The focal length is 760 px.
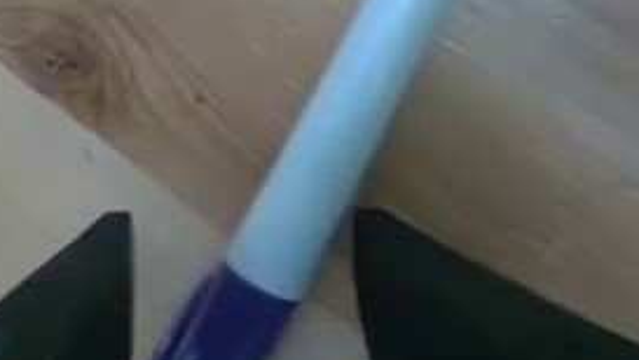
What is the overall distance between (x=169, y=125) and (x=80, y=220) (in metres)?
0.018

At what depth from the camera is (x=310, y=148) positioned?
0.091m

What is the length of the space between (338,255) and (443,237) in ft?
0.041

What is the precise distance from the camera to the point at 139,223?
0.321 feet

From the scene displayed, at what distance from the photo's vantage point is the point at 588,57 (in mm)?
92

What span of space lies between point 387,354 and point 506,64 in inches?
1.45

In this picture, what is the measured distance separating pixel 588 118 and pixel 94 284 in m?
0.058

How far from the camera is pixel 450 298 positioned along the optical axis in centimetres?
8.4

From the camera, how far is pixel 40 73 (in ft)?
0.316

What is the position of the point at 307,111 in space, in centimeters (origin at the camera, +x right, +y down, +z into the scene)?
(-0.2, -0.8, 9.2)

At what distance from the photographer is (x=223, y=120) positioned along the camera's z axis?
95 millimetres

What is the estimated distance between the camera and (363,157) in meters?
0.092

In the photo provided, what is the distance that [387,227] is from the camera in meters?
0.095

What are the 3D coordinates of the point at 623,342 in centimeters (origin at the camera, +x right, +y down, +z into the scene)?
(2.6, 1.4, 7.6)

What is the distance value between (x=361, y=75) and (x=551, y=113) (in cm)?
2.2

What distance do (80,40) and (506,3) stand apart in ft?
0.172

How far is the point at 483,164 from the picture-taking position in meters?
0.094

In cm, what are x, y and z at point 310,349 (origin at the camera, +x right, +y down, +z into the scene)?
(-0.2, 2.1, 9.8)
